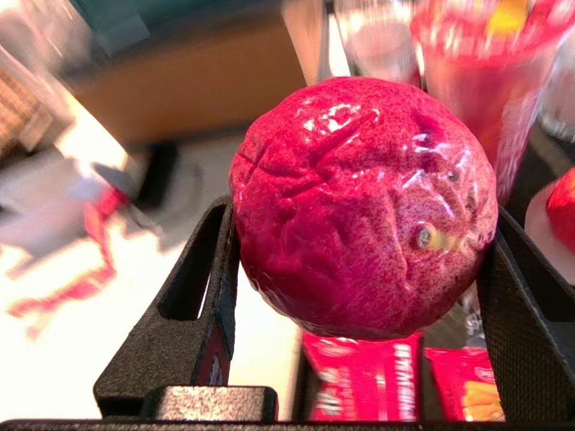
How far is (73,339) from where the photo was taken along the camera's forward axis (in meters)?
0.428

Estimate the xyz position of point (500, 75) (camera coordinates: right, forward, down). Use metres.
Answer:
(0.118, 0.204, -0.078)

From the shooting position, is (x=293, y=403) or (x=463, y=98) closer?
(x=463, y=98)

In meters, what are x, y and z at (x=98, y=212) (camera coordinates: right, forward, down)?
(-0.234, 0.502, -0.004)

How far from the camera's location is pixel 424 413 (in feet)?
0.869

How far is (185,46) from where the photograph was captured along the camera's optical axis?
40.7 centimetres

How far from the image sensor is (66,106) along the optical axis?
0.661m

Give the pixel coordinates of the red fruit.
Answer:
(358, 204)

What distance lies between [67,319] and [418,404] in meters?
0.380

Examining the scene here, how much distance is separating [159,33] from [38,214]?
0.273 metres

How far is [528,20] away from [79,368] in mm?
473

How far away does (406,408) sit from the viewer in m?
0.261

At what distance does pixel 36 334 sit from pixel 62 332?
0.119 feet

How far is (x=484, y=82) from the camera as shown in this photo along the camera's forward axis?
211 millimetres

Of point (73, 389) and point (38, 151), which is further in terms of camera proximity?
point (38, 151)

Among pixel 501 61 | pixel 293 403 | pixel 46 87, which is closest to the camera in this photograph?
pixel 501 61

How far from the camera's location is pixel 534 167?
0.352 metres

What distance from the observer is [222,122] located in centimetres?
49.6

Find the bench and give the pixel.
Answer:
(57, 334)
